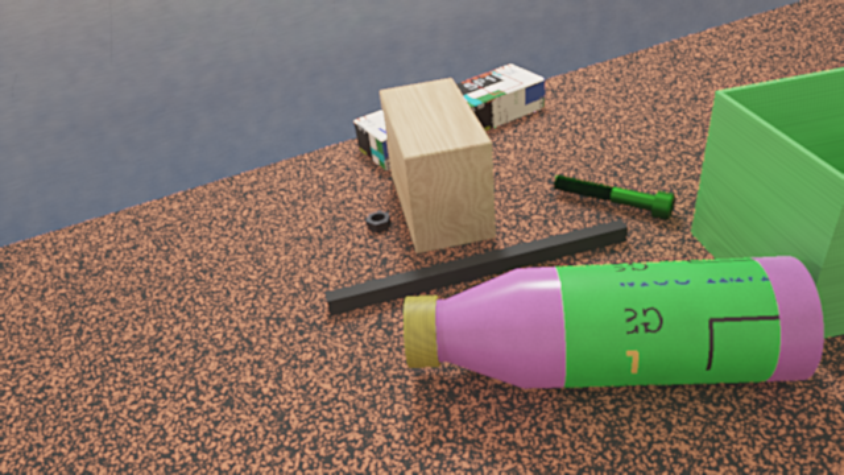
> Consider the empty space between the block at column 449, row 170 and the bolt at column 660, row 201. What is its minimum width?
roughly 4.4 cm
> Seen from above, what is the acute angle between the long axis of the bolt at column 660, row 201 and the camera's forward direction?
roughly 54 deg
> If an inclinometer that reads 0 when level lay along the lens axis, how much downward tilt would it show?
roughly 36 deg
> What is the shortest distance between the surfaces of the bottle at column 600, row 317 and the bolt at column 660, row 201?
roughly 7.7 cm
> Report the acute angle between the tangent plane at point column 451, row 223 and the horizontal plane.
roughly 90 deg
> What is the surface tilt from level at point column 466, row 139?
roughly 1 deg
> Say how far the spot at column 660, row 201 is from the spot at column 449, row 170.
roughly 11.9 cm
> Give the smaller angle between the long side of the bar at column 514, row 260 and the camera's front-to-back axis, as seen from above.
roughly 79 deg
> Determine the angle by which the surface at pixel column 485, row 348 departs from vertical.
roughly 19 deg
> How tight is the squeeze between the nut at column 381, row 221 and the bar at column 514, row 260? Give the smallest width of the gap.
roughly 5.2 cm
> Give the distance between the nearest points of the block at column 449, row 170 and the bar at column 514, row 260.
roughly 2.2 cm
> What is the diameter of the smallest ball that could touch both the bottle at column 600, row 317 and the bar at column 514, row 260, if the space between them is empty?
roughly 3.8 cm
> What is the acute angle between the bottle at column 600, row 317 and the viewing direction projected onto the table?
roughly 83 deg
